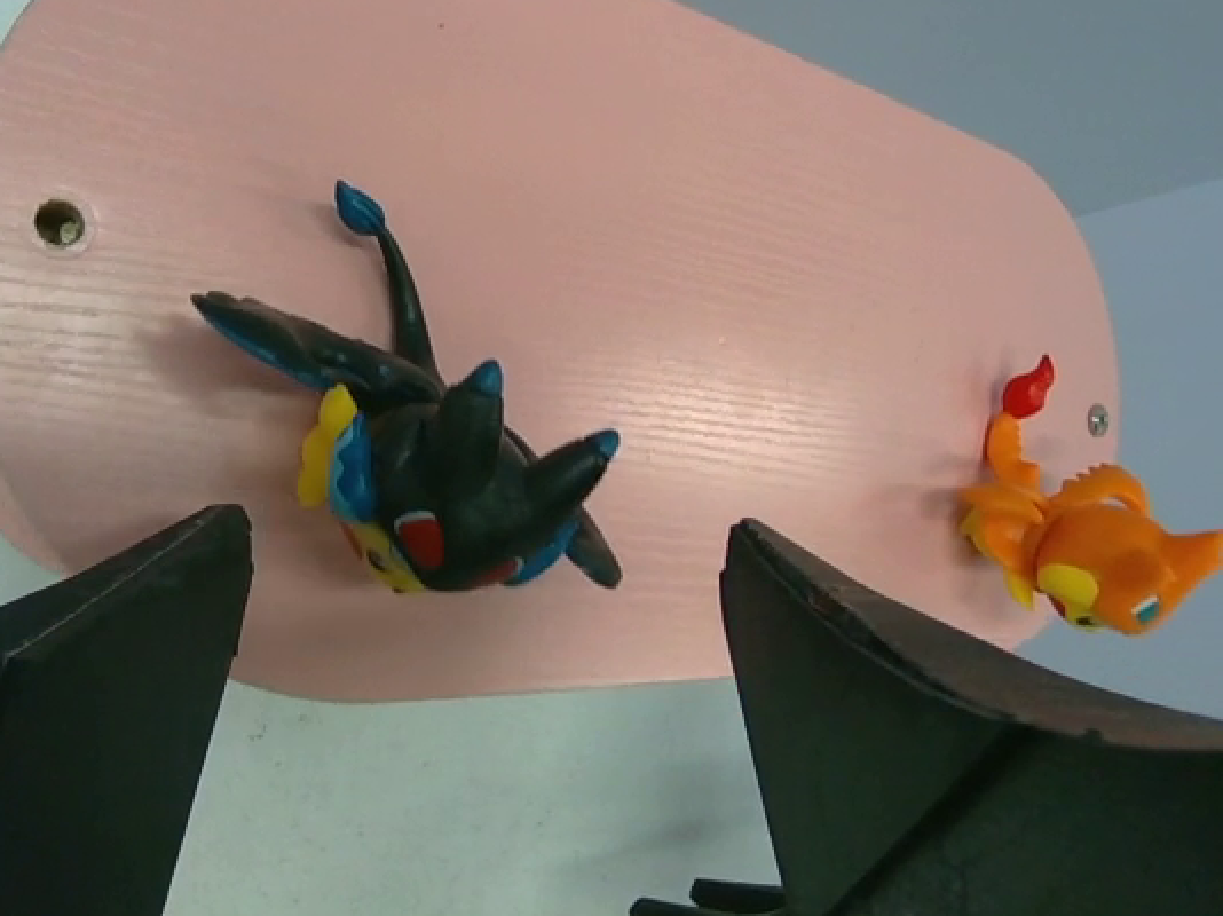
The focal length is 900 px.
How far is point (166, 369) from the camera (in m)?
0.170
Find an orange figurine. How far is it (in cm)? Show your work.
Location: (1084, 546)
Opposite edges: (987, 435), (1169, 612)
Size in pixels = √((1169 - 987)² + (612 - 435)²) = 254 px
Real size ≈ 7.6 cm
Depth = focal length · real size / size in pixels = 900 · 7.6 / 254 = 26.9 cm
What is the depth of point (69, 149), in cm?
16.3
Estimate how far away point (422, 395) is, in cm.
15.7
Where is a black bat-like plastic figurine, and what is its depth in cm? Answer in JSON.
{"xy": [443, 500], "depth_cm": 13.6}
